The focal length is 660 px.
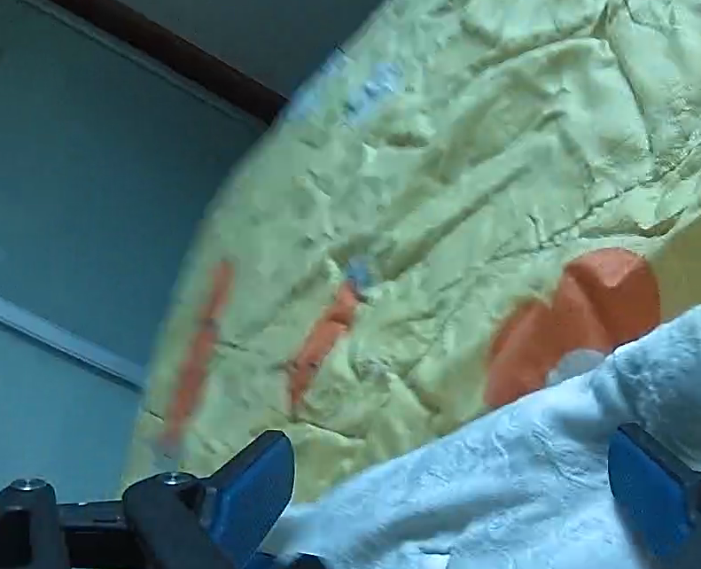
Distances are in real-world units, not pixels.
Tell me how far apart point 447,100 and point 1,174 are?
3.566 ft

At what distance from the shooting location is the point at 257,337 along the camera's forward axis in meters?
0.479

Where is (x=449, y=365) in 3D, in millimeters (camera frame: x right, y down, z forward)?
(37, 31, 248)

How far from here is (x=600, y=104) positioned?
0.241 metres

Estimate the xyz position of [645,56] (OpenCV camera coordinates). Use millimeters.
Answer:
(110, -89, 225)

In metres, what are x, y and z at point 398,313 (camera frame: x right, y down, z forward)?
(0.022, 0.013, 0.310)

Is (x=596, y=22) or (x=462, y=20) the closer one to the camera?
(x=596, y=22)

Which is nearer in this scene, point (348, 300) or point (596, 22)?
point (596, 22)

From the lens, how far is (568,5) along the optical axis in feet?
0.972

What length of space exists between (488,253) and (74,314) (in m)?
1.010

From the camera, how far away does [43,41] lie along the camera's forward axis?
1359 mm

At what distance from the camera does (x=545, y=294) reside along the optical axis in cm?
20.9

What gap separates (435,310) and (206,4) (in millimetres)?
1382

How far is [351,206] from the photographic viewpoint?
1.413 feet

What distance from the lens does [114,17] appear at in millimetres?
1447

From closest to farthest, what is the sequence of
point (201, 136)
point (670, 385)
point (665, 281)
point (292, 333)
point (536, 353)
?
point (670, 385)
point (665, 281)
point (536, 353)
point (292, 333)
point (201, 136)

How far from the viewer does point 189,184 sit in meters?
1.409

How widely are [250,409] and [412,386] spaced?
184 mm

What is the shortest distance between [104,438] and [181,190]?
0.581m

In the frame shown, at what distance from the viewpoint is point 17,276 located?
42.52 inches

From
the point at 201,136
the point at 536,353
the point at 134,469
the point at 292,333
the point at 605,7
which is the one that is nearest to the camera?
the point at 536,353

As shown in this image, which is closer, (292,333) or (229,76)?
(292,333)

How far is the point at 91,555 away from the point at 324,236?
374 mm
